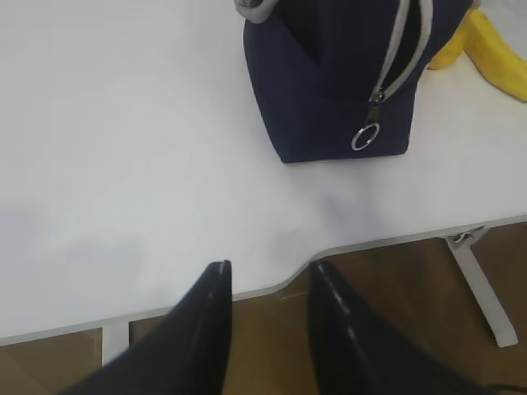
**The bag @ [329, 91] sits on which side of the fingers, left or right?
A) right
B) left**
A

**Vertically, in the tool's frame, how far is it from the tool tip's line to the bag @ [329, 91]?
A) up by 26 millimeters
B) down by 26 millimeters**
A

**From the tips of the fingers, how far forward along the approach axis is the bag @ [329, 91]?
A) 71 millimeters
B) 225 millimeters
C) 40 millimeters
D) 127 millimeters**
B

